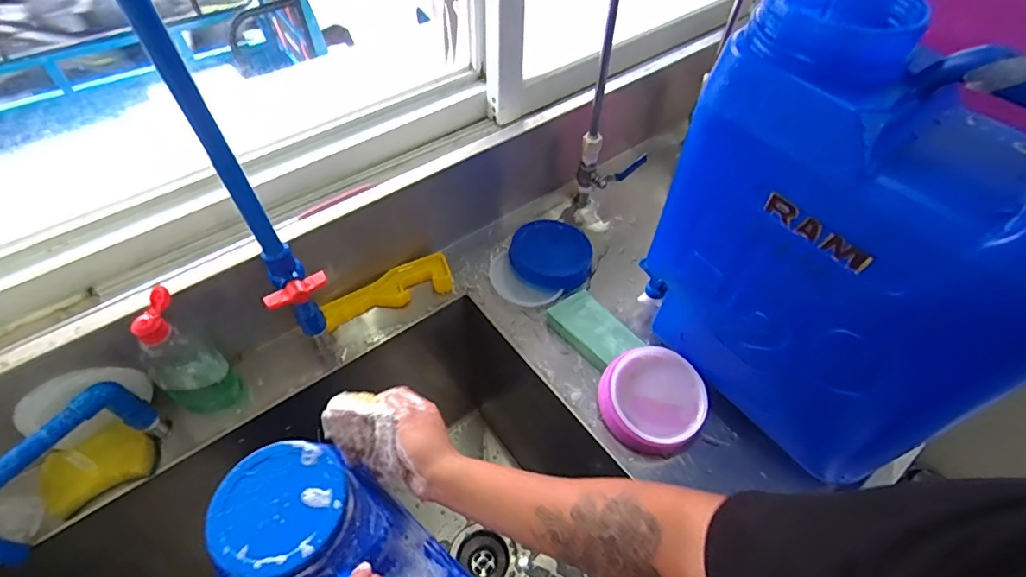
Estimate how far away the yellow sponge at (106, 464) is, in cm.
57.0
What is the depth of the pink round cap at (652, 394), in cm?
61.7
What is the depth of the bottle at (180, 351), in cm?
57.5
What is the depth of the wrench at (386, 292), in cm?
71.7
